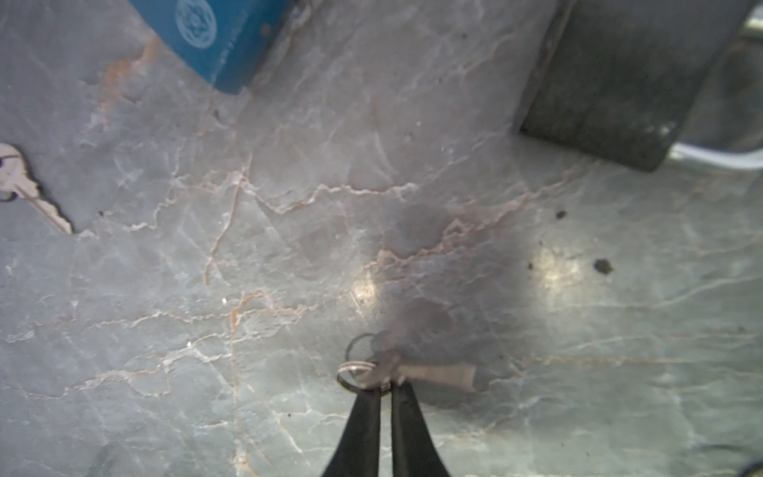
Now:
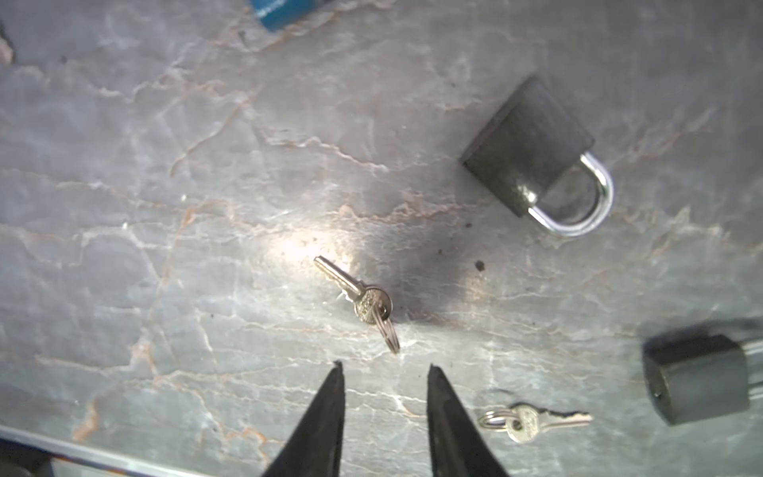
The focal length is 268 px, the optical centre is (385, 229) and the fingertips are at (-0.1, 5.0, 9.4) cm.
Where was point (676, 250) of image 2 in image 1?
out of view
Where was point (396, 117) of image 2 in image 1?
[405, 116]
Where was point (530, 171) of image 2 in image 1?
[647, 90]
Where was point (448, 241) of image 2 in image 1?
[537, 248]
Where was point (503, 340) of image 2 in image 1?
[689, 368]
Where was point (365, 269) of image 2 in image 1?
[433, 320]
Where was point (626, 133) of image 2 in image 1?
out of view
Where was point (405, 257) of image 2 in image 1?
[481, 289]
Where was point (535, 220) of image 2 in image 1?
[684, 163]
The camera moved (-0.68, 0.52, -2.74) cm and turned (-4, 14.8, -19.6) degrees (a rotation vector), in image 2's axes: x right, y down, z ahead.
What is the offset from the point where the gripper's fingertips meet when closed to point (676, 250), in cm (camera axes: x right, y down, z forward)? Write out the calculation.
In image 1: out of view, so can't triangulate
Estimated depth ≈ 10.2 cm
Right of the camera = (x − centre x) × depth ÷ focal length = (676 − 385) × 10.2 ÷ 268 = 11.1 cm
Down from the camera = (y − centre y) × depth ÷ focal length = (250 − 229) × 10.2 ÷ 268 = 0.8 cm
From the fingertips = (right, down, depth) − fingertips = (11.1, 0.8, 10.2) − (-0.1, 5.0, 9.4) = (11.2, -4.2, 0.8) cm
Between the fingers? no
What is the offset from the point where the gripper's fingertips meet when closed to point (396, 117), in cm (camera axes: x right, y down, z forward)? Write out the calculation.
In image 1: (405, 116)
Lens distortion: small, but non-square pixels can throw off triangulation
Estimated depth ≈ 9.7 cm
Right of the camera ≈ 0.4 cm
Down from the camera ≈ -3.8 cm
From the fingertips = (right, down, depth) − fingertips = (0.4, -3.8, 9.7) − (-0.1, 5.0, 9.4) = (0.5, -8.8, 0.3) cm
Between the fingers? no
